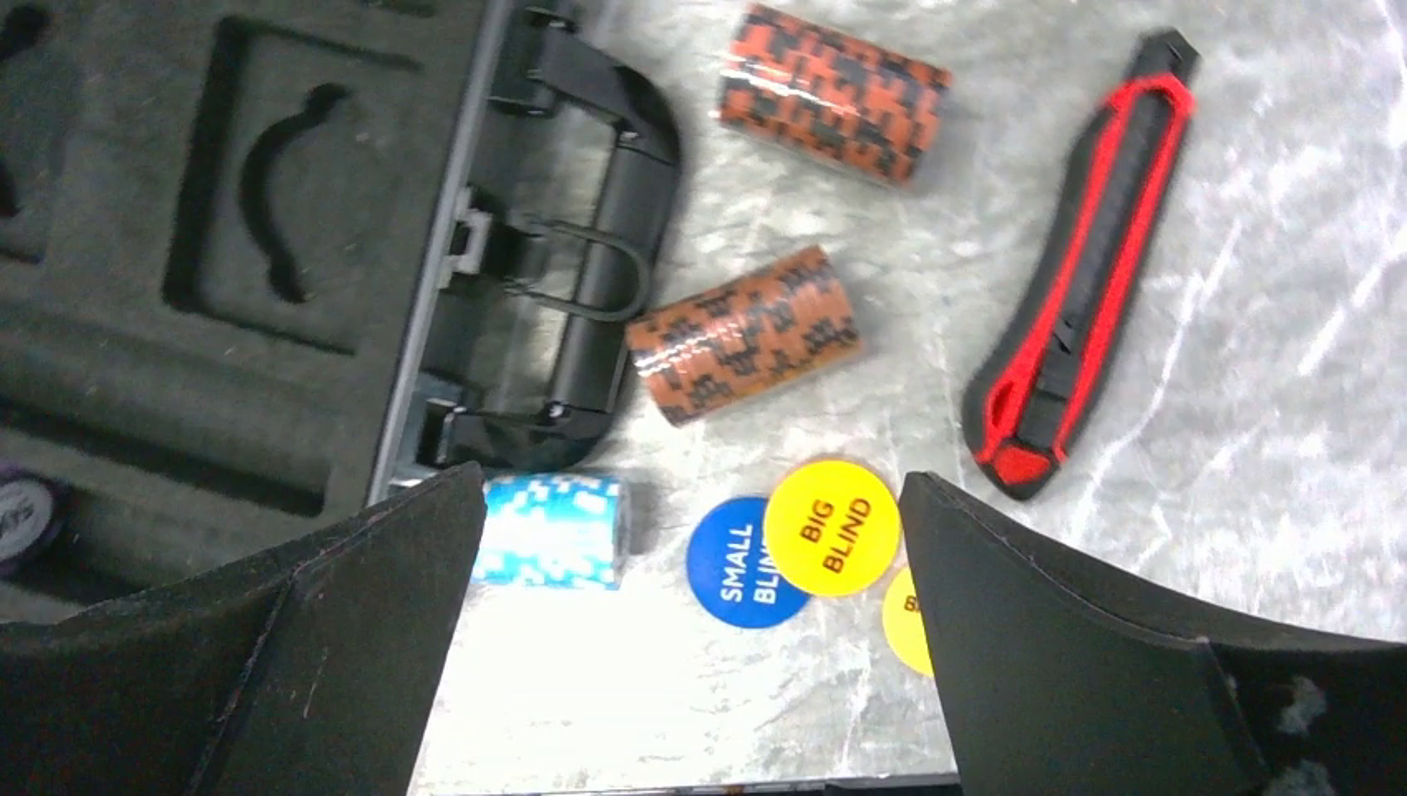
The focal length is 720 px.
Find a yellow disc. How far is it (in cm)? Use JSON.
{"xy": [835, 524], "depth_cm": 25.8}
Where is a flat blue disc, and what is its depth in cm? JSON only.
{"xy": [747, 563], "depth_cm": 26.4}
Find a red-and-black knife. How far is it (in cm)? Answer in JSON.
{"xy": [1080, 267], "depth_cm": 23.9}
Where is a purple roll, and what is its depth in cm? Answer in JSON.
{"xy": [22, 516], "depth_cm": 23.7}
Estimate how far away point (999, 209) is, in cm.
25.4
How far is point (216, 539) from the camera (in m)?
0.249
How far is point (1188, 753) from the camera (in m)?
0.060
